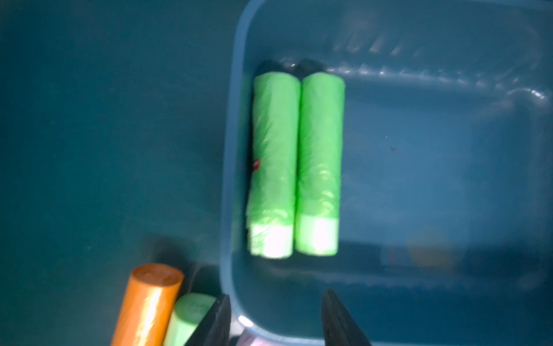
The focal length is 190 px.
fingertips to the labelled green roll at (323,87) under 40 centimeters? yes
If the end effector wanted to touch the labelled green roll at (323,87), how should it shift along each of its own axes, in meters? Shift 0.045 meters to the right, 0.083 meters up and 0.125 meters forward.
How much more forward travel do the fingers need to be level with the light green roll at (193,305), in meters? Roughly 0.053 meters.
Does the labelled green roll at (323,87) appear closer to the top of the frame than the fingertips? Yes.
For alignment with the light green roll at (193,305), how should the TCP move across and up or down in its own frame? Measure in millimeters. The alignment correction needed for the light green roll at (193,305) in the gripper frame is 75 millimeters to the left and 89 millimeters down.
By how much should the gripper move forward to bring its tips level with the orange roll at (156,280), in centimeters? 5.8 centimeters.
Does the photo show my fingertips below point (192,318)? No.
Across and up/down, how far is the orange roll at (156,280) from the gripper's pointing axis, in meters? To center the orange roll at (156,280) on the tool axis, the gripper moves 0.105 meters to the left and 0.063 meters down.
